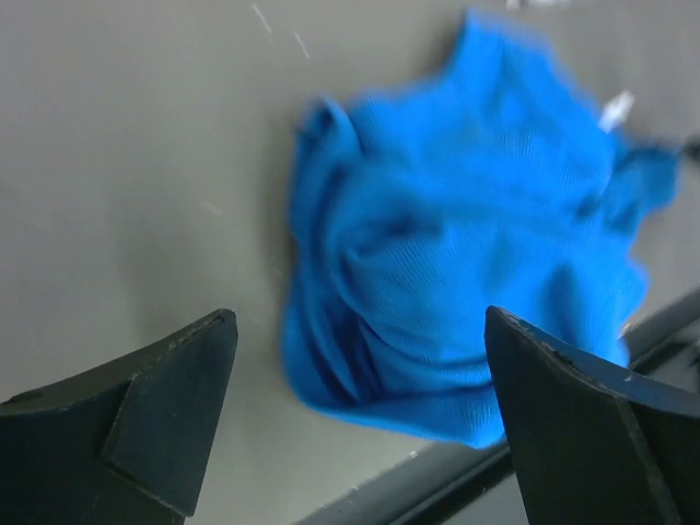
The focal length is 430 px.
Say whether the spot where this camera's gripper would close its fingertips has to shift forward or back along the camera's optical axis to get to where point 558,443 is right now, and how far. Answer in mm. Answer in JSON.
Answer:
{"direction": "back", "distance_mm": 56}

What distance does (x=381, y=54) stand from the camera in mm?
227

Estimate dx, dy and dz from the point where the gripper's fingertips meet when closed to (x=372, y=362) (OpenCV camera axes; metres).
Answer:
(0.007, 0.027, 0.049)

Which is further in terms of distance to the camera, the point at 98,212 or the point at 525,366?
the point at 98,212

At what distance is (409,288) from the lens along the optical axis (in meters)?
0.176

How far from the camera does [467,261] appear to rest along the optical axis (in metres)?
0.185

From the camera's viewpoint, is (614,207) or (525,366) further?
(614,207)

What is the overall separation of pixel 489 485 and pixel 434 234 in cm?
16.1

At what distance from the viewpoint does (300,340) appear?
0.625ft

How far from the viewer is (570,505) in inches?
3.47

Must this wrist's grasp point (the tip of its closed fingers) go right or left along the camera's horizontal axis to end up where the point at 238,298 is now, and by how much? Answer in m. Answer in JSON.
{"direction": "left", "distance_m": 0.051}

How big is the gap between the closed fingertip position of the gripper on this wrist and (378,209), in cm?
5.5

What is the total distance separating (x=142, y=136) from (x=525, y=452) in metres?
0.174

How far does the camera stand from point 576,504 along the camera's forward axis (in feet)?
0.281

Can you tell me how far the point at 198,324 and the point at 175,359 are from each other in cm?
2.6

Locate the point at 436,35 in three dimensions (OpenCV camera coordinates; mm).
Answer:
(47, -132, 246)

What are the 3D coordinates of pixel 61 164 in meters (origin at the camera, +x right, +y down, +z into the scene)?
(-0.108, -0.036, 0.156)

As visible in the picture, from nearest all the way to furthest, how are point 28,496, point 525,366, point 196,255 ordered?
1. point 28,496
2. point 525,366
3. point 196,255

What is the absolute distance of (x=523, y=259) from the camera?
19.5 centimetres

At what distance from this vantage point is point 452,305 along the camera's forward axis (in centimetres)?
18.1

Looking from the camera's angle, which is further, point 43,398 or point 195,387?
point 195,387

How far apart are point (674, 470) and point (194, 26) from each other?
212 millimetres

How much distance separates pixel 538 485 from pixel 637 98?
357mm

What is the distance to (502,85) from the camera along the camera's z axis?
0.243 meters

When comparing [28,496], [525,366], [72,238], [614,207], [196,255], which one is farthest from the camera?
[614,207]

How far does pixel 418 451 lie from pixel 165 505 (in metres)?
0.154

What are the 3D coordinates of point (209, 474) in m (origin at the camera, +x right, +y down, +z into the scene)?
(-0.060, 0.086, 0.174)
